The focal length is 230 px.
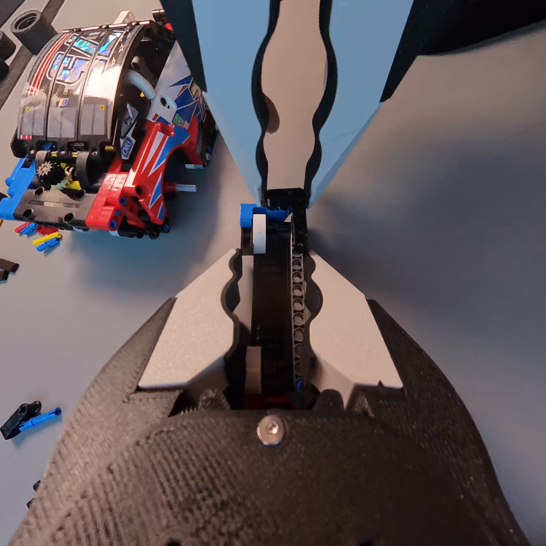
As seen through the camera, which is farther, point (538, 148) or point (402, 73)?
point (538, 148)

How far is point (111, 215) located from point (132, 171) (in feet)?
0.100

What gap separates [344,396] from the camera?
65 mm

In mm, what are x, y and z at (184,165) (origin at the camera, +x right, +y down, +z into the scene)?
(-77, -93, 198)

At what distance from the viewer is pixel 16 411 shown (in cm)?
14.7

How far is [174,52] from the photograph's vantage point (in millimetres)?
170

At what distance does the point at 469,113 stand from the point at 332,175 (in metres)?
0.140

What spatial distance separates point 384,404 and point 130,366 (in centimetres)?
7.1

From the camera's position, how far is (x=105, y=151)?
0.141 meters

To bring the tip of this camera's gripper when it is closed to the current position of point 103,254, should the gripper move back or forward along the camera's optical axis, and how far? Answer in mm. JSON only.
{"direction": "forward", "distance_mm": 31}

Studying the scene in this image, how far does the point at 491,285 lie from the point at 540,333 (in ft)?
0.104

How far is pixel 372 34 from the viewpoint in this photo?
0.076m

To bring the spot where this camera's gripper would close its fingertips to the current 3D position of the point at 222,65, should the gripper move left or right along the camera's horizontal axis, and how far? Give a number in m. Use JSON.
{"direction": "left", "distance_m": 0.018}

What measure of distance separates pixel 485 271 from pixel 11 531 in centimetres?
31.6

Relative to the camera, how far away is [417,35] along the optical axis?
7.6 centimetres

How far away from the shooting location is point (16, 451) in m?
0.146

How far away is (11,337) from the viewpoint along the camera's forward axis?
0.172m

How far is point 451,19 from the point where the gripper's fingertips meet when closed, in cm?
23.1

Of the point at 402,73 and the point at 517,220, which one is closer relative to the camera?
the point at 402,73

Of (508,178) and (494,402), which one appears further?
(508,178)

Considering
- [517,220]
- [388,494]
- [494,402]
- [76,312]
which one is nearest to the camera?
[388,494]

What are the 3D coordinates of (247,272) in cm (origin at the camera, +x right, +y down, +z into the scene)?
(-1.8, 0.0, 16.0)

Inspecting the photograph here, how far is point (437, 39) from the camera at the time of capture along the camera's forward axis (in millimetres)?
184

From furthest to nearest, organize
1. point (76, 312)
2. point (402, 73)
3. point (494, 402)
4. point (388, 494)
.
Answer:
point (76, 312) > point (494, 402) > point (402, 73) > point (388, 494)

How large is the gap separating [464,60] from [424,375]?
0.851 ft

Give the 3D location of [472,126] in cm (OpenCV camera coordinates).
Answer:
(14.5, -10.6, 16.6)

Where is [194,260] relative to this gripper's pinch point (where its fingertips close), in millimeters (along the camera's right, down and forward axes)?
(-58, 5, 17)
